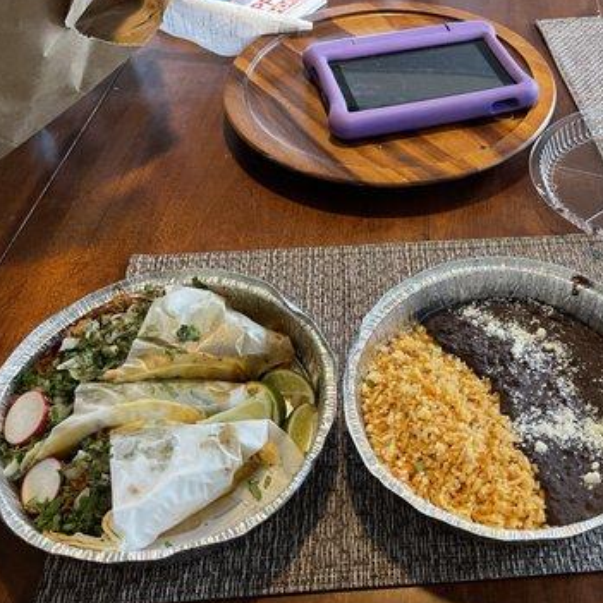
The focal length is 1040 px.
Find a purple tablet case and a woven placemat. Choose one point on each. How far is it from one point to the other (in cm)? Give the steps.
Purple tablet case: pixel (425, 107), depth: about 90.9 cm
Woven placemat: pixel (380, 521), depth: about 68.9 cm
Offset across the image: about 31.3 cm
Depth offset = 90.9 - 68.9 = 22.0 cm
Total distance = sqrt(offset across the image^2 + depth offset^2) = sqrt(31.3^2 + 22.0^2) = 38.3 cm
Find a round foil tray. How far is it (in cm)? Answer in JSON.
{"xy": [52, 332], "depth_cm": 72.1}
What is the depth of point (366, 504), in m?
0.697
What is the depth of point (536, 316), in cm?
78.1
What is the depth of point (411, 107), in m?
0.908
